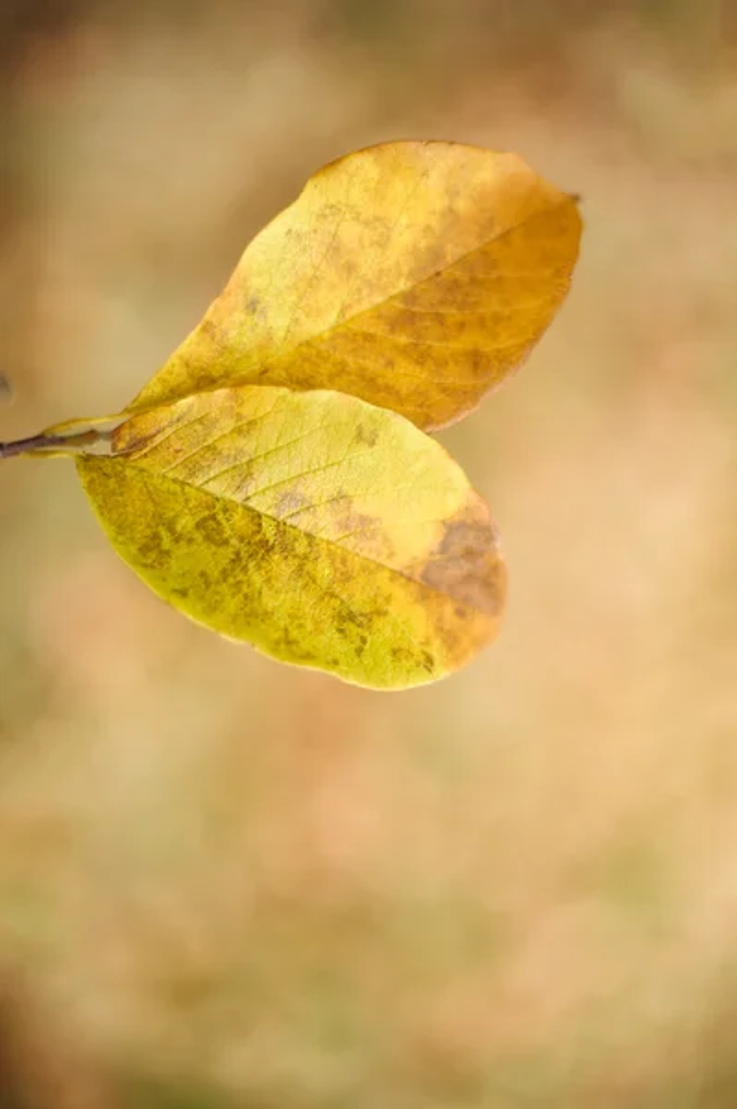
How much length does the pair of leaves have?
7.1 centimeters
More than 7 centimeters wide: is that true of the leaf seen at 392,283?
No
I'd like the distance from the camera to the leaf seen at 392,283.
18.0 centimeters
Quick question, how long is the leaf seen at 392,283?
6.6 centimeters
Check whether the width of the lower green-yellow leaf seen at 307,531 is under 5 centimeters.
Yes
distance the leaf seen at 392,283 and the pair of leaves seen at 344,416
2.2 centimeters
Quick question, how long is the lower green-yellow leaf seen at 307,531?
5.8 centimeters
